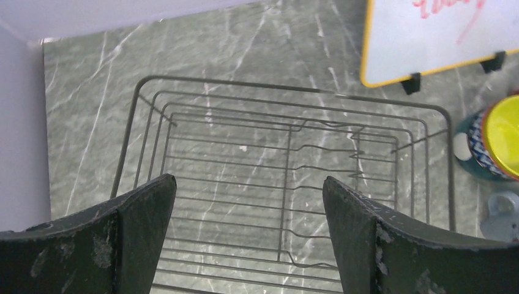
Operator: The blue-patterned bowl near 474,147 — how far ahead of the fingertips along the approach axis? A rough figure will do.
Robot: 6 inches
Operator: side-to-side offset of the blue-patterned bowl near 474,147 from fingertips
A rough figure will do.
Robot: 12 inches right
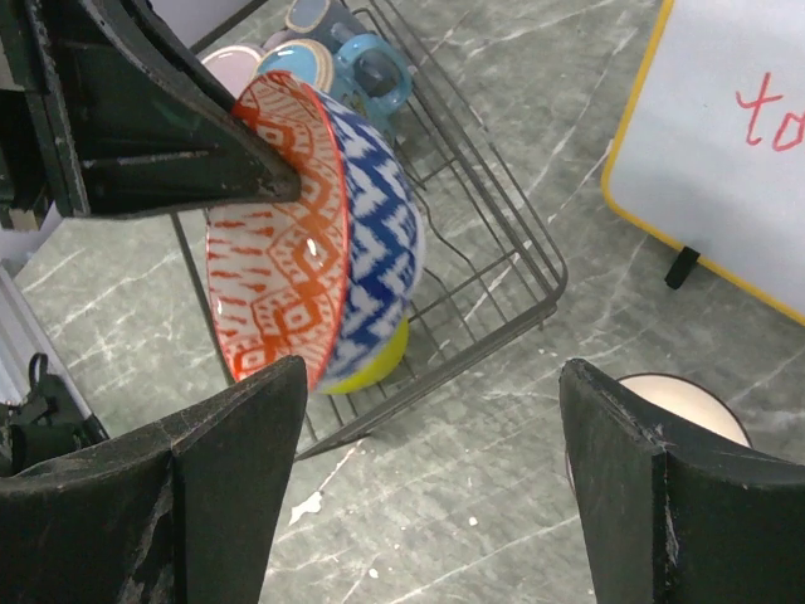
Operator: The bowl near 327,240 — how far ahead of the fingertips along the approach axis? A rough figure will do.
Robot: 4 inches
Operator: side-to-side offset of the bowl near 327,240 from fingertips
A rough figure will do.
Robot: 2 inches left
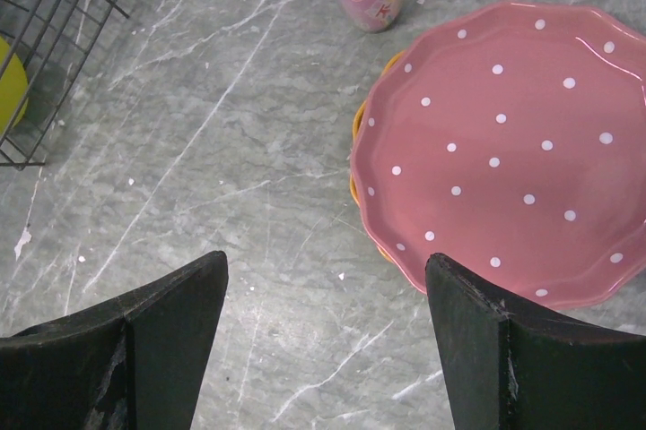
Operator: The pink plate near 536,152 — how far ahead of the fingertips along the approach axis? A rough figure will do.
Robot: 4 inches
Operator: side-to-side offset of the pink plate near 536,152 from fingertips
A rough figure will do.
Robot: 5 inches right
